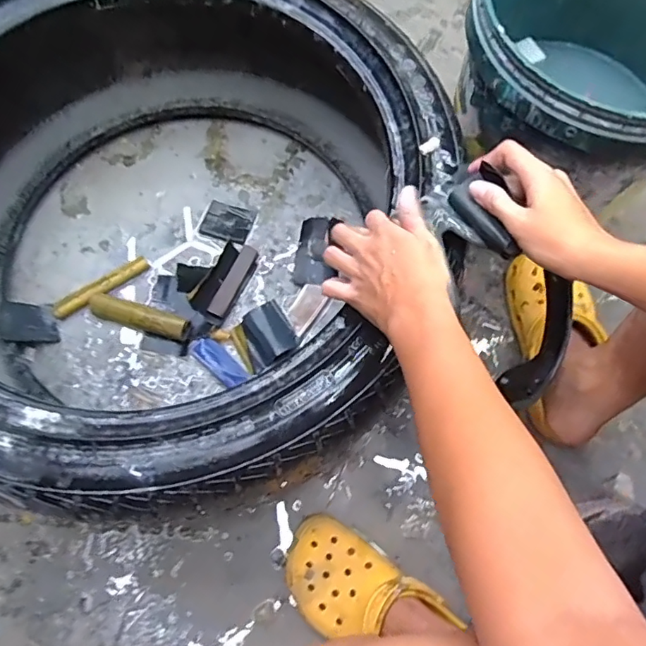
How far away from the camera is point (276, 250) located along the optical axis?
0.769m

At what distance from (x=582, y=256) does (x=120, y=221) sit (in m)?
0.647

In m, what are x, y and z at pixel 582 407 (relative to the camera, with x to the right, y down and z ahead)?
(0.290, 0.094, 0.580)

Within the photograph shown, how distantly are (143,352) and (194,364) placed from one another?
74mm

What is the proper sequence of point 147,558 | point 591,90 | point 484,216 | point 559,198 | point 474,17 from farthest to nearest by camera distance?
point 591,90 → point 147,558 → point 474,17 → point 484,216 → point 559,198

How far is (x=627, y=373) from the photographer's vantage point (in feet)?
1.776

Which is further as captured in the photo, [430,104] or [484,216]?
[430,104]

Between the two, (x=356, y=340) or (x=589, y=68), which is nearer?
(x=356, y=340)

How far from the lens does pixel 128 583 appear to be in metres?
0.610

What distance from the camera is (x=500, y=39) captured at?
49.5 centimetres

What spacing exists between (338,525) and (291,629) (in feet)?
0.438

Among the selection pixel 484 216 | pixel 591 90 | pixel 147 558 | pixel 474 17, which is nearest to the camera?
pixel 484 216

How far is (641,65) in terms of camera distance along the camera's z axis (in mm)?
684

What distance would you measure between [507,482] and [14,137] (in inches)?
33.90

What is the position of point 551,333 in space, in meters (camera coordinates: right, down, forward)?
(0.254, 0.011, 0.575)

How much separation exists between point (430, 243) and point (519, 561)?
0.268m

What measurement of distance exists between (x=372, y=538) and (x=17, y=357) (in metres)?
0.516

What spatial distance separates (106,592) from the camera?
0.609m

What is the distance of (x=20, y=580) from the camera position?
618 millimetres

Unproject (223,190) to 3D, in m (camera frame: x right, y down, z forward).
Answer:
(-0.155, -0.206, 0.803)

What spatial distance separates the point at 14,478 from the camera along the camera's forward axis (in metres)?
0.423

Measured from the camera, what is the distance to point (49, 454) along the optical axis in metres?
0.427

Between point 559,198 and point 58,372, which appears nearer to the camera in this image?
point 559,198
